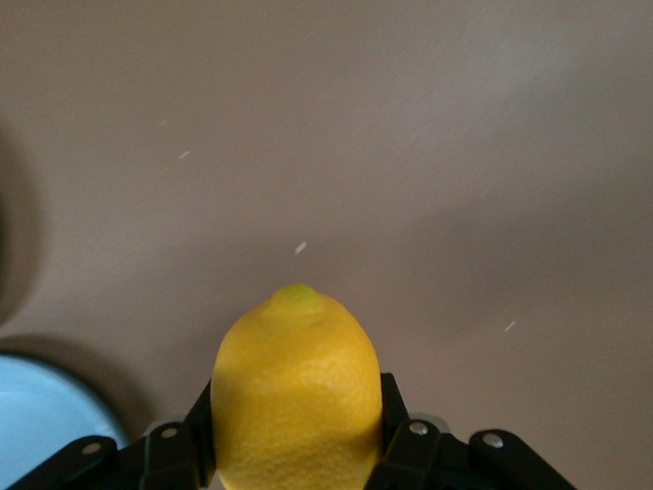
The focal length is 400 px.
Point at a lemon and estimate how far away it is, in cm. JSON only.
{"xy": [296, 382], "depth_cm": 11.6}
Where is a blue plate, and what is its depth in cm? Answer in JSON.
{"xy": [31, 387], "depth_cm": 27.0}
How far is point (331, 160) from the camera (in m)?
0.265
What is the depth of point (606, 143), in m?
0.260
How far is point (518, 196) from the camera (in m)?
0.266
